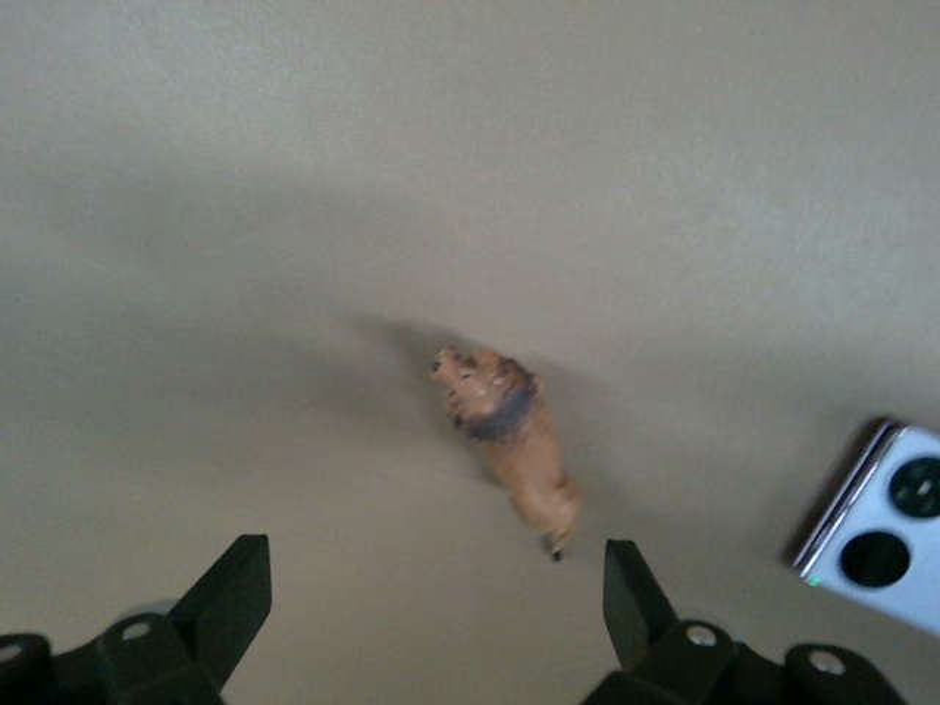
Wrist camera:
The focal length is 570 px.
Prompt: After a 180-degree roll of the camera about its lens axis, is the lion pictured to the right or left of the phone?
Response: right

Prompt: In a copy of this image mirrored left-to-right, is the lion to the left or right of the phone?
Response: right

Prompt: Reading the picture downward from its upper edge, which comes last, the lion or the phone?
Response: the phone

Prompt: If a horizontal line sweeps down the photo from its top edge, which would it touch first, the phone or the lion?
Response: the lion

